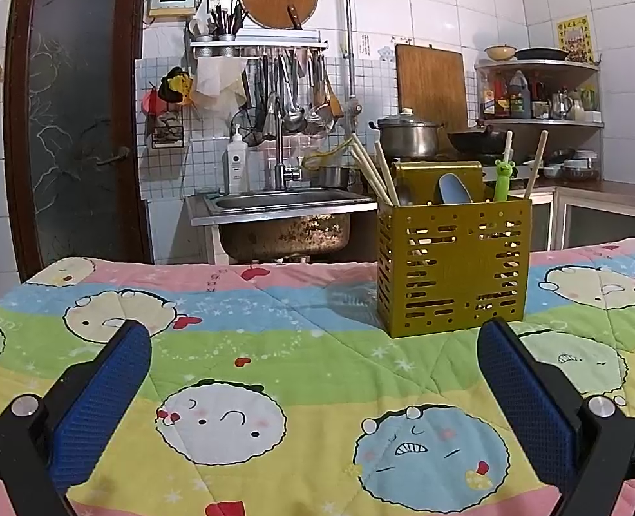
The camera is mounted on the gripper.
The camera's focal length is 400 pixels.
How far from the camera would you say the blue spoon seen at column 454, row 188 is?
0.42 m.
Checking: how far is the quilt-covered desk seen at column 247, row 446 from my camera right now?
0.24 m.
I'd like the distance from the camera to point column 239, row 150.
1.57 m.
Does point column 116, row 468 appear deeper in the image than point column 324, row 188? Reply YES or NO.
NO.
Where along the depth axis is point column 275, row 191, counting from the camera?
1.58 m.
